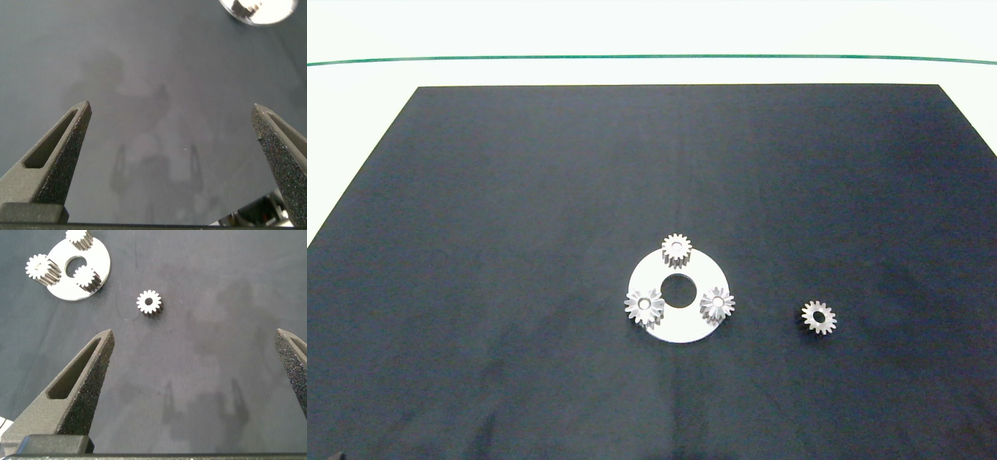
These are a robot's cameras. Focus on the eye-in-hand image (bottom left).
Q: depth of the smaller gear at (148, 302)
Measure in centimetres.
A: 35.6 cm
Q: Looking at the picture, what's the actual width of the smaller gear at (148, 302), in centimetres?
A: 4.2 cm
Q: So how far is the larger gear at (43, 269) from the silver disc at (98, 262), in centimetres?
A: 9.8 cm
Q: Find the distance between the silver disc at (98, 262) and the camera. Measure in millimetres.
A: 397 mm
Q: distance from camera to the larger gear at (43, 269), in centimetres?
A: 37.2 cm
